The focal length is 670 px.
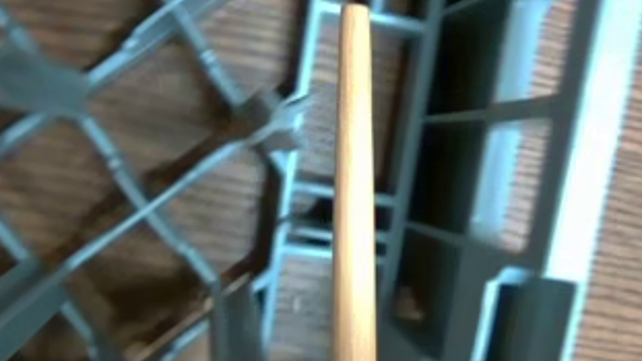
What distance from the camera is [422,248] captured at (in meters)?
0.199

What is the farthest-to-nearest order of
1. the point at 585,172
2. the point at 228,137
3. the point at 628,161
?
the point at 628,161 → the point at 228,137 → the point at 585,172

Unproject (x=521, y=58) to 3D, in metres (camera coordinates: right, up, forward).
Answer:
(0.048, 0.029, 0.163)

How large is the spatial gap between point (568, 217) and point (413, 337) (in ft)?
0.245

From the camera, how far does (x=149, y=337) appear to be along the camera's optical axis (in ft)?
0.697

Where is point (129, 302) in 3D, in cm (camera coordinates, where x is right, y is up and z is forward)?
(-6.0, -3.9, 21.1)

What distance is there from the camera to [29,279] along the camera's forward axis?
0.570 ft

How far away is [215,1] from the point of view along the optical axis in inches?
7.87

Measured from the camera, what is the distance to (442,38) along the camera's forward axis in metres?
0.204

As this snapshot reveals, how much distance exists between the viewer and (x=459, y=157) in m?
0.180

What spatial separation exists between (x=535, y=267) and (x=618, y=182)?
13.4cm

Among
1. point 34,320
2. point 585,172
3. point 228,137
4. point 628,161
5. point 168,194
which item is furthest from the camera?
point 628,161

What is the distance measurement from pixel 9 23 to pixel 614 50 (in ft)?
0.485

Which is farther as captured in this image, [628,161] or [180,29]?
[628,161]

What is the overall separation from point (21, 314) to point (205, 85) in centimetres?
9.3

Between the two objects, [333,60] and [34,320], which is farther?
[333,60]

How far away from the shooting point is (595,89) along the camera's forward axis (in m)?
0.124

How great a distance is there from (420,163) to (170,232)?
0.077m

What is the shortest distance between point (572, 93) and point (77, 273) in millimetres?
154

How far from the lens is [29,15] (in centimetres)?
20.4

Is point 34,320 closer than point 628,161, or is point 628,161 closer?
point 34,320

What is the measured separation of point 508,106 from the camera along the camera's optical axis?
15.3cm

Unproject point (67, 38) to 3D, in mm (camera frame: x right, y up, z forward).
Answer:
(-74, 41, 206)
